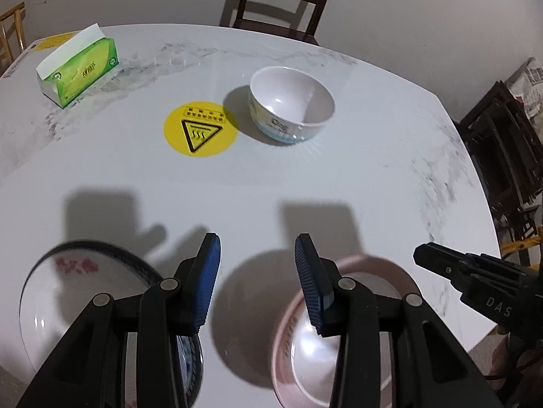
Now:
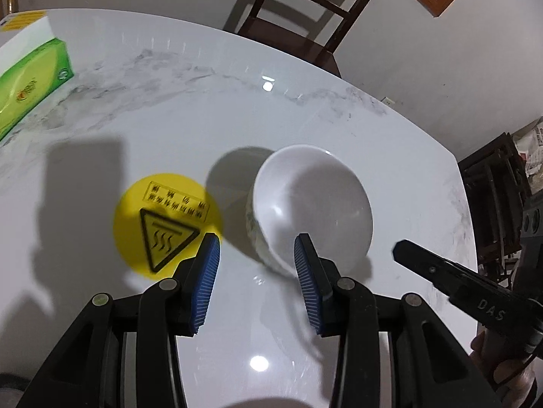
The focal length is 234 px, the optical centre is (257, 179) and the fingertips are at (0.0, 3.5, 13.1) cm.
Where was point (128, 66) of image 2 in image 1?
[157, 54]
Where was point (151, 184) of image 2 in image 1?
[187, 107]
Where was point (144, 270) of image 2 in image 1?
[186, 151]
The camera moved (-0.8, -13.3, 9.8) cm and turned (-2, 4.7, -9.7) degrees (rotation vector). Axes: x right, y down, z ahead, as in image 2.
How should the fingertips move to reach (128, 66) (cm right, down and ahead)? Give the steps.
Match in image 1: (157, 54)
Lens distortion: too large to triangulate
Depth by eye ≈ 24.0 cm
Right of the camera ≈ -16.5 cm
Down from the camera ≈ -14.4 cm
Offset = (right, down, depth) − fingertips = (-16.5, -14.4, 24.0) − (0.0, 3.5, 13.1) = (-16.5, -17.9, 10.9) cm
Would the fingertips close on that exact spot? no
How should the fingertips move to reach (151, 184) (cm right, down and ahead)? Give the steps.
Match in image 1: (187, 107)
Lens distortion: too large to triangulate
Depth by eye ≈ 19.8 cm
Right of the camera ≈ -9.7 cm
Down from the camera ≈ 0.4 cm
Offset = (right, down, depth) − fingertips = (-9.7, 0.4, 19.8) − (0.0, 3.5, 13.1) = (-9.7, -3.1, 6.7) cm
Would the fingertips close on that exact spot? no
